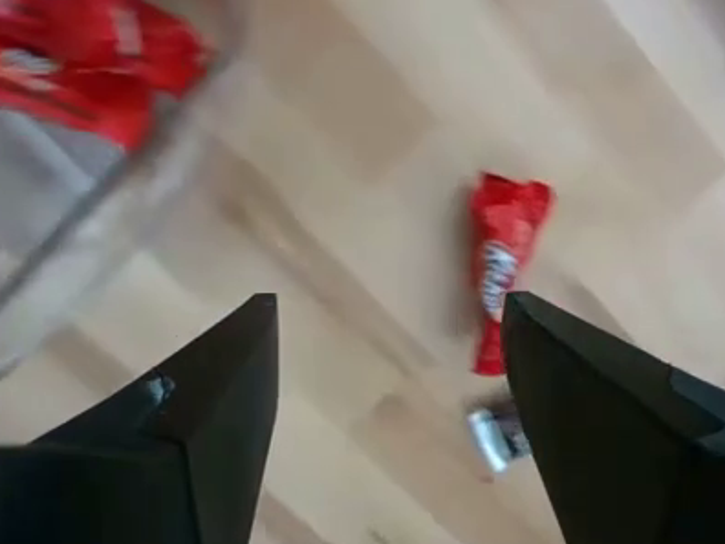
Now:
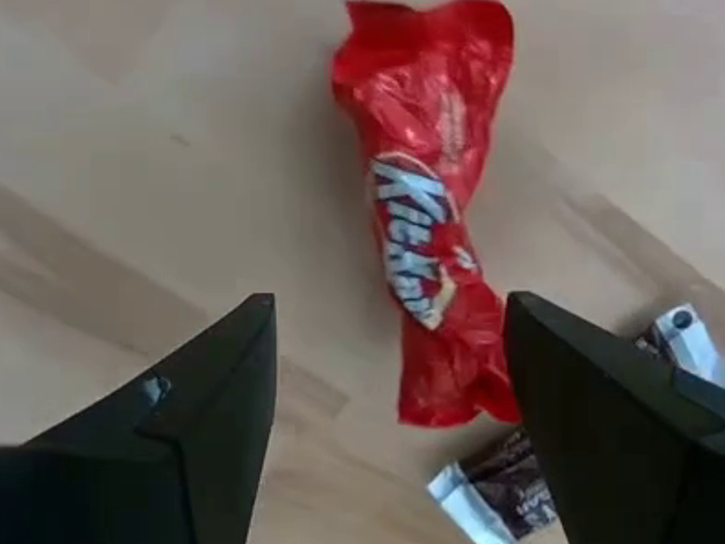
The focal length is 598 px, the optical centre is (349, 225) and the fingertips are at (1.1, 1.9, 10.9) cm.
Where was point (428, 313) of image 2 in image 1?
[497, 314]
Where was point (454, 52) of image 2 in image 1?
[527, 203]
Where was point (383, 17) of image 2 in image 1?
[497, 182]
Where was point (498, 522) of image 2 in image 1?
[504, 448]
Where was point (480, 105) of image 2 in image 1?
[535, 227]
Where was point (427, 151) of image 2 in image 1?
[510, 242]
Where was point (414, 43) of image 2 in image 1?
[510, 196]
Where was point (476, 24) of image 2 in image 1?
[538, 193]
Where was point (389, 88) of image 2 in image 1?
[495, 213]
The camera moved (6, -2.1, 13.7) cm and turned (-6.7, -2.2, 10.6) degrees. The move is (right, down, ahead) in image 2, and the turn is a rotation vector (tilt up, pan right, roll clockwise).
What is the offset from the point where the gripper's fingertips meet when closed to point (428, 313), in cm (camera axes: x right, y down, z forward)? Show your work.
In image 1: (497, 314)
Lens distortion: small
Corrected for the turn = (497, 314) rotated by (6.7, 2.2, -10.6) degrees = (528, 214)
Parallax in x = 528 - 428 = 100 px
Pixels from centre = 528 - 349 = 179 px
Depth = (focal length × move right - pixels from centre × move ahead) / parallax = (598 × 6 - 179 × 13.7) / 100 = (3588 - 2452.3) / 100 = 1135.7 / 100 = 11.4 cm
Right of the camera = (x - centre x) × depth / focal length = (428 - 349) × 11.4 / 598 = 1.5 cm
Down from the camera = (y - centre y) × depth / focal length = (313 - 225) × 11.4 / 598 = 1.7 cm
Offset = (right, down, depth) - fingertips = (1.5, 1.7, 11.4) - (1.1, 1.9, 10.9) = (0.4, -0.2, 0.5) cm
If I closed now, would that point be between the fingertips? maybe
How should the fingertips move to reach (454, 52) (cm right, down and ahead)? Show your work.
In image 1: (527, 203)
Lens distortion: small
Corrected for the turn = (527, 203) rotated by (6.7, 2.2, -10.6) degrees = (541, 96)
Parallax in x = 541 - 454 = 87 px
Pixels from centre = 541 - 349 = 192 px
Depth = (focal length × move right - pixels from centre × move ahead) / parallax = (598 × 6 - 192 × 13.7) / 87 = (3588 - 2630.4) / 87 = 957.6 / 87 = 11.0 cm
Right of the camera = (x - centre x) × depth / focal length = (454 - 349) × 11.0 / 598 = 1.9 cm
Down from the camera = (y - centre y) × depth / focal length = (52 - 225) × 11.0 / 598 = -3.2 cm
Offset = (right, down, depth) - fingertips = (1.9, -3.2, 11.0) - (1.1, 1.9, 10.9) = (0.8, -5.1, 0.1) cm
If I closed now, would that point be between the fingertips? no
